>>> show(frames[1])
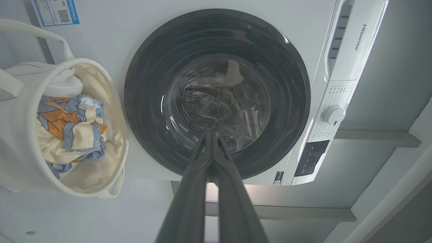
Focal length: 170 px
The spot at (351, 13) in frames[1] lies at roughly 34cm from the camera.
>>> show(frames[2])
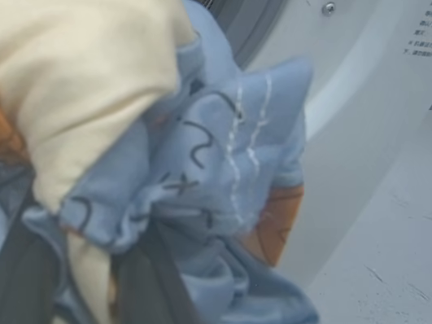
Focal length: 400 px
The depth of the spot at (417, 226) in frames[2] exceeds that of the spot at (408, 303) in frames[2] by 15cm.
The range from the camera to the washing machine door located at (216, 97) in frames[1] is 50cm.
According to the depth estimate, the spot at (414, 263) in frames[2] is 81cm from the camera.
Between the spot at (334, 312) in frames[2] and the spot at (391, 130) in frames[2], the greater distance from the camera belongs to the spot at (334, 312) in frames[2].
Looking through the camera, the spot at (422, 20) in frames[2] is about 29cm away.
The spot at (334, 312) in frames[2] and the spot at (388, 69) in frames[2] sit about 46cm from each other.
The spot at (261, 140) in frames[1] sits 51cm from the camera.
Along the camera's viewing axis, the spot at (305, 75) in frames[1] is 38cm out.
